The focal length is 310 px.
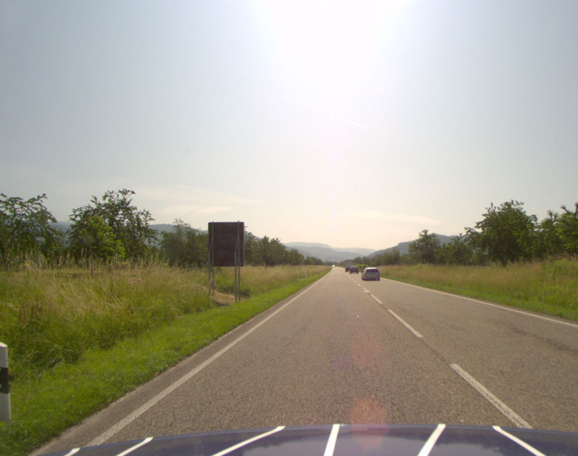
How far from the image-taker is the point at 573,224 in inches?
786

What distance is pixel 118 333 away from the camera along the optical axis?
23.5ft

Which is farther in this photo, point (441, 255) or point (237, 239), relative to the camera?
point (441, 255)

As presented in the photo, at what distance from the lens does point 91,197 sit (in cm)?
2853

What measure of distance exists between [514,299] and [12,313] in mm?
16482

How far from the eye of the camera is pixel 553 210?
32.6m

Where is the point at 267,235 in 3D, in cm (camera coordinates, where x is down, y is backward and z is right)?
(199, -7272, -436)

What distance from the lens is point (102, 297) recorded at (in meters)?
8.44

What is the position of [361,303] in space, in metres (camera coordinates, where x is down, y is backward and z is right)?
(3.25, -12.84, 3.17)

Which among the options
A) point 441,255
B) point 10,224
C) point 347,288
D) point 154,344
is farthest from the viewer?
point 441,255

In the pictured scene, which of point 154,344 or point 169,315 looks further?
point 169,315

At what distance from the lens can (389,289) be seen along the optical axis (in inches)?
789

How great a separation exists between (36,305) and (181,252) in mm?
70313

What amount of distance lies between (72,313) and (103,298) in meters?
2.06

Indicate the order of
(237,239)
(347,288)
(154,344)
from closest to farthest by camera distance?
(154,344) → (237,239) → (347,288)

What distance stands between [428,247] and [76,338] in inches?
2295

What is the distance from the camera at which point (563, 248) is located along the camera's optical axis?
78.6 feet

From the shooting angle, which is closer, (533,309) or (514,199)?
(533,309)

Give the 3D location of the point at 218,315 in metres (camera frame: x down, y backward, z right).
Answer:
(2.96, -10.55, -2.26)

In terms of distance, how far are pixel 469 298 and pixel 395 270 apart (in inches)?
1273

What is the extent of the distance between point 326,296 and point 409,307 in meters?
6.58

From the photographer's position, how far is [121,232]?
26.8m

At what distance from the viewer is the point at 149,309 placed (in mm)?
9116
